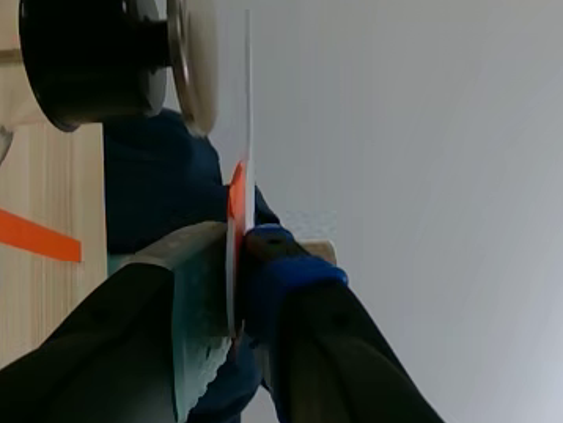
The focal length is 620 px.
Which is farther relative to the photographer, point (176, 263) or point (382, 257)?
point (382, 257)

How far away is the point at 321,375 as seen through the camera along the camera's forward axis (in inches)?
3.24

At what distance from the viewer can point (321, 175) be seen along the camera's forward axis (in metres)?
1.080

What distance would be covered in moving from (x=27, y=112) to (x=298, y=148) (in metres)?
0.898

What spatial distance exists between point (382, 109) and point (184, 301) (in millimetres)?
944

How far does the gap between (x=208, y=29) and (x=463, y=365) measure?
1.300m

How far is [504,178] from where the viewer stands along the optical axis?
1.075 meters

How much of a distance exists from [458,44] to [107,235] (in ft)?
2.098

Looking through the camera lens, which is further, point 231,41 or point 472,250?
point 472,250

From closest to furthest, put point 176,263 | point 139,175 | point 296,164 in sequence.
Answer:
point 176,263, point 139,175, point 296,164

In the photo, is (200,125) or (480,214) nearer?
(200,125)

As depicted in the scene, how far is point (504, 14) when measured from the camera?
0.932 m

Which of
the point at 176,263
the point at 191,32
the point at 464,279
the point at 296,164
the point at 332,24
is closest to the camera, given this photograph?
the point at 176,263

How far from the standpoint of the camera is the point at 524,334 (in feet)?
4.201

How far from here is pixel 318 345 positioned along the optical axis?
0.084 metres

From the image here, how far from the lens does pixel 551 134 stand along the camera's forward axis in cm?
103.1

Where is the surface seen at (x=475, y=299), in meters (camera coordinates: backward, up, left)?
(-1.229, -0.178, -0.392)

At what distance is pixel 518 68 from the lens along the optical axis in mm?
974

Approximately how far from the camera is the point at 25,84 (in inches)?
6.18

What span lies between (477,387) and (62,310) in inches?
45.85

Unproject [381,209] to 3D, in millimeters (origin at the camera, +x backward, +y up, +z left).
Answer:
(-1115, 2, -181)

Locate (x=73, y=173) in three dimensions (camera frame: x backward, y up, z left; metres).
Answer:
(-0.477, 0.029, 0.160)
